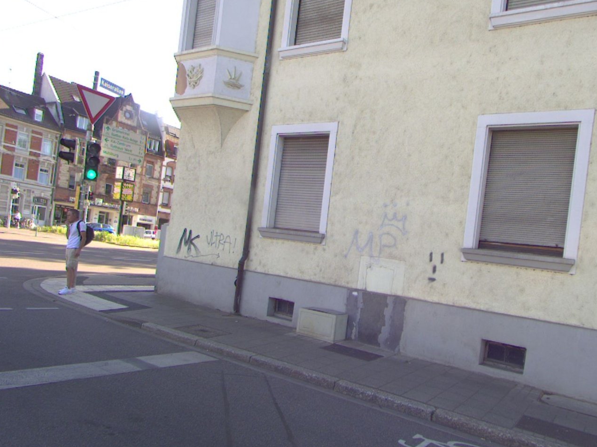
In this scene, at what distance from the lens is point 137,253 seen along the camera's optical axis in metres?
28.0

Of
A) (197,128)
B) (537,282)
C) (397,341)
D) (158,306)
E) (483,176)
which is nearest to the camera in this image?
(537,282)

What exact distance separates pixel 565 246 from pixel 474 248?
1223mm

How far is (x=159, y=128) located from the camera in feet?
238

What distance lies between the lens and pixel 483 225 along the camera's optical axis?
21.7ft

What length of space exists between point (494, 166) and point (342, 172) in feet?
8.44

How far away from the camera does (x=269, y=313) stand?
343 inches

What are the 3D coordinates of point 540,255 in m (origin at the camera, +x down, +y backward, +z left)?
(0.42, -6.08, -3.36)

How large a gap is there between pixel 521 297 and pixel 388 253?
215 centimetres

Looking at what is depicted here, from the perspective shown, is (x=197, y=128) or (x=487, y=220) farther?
(x=197, y=128)

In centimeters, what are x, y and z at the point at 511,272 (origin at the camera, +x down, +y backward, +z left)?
(65, -615, -298)

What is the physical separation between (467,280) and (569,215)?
5.33 feet

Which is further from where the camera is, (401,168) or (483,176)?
(401,168)

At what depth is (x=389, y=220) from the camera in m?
7.41

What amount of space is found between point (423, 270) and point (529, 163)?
6.95 ft

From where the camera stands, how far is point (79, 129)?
60833 millimetres

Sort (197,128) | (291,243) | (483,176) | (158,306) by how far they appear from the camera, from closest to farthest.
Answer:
(483,176)
(291,243)
(158,306)
(197,128)

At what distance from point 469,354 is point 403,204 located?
2.46 m

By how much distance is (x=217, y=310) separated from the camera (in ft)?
31.1

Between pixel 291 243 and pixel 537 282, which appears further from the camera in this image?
pixel 291 243

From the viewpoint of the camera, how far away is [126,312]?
28.4ft

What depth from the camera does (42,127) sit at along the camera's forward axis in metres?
56.9

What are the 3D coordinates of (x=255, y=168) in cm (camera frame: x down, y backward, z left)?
(-101, -916, 80)
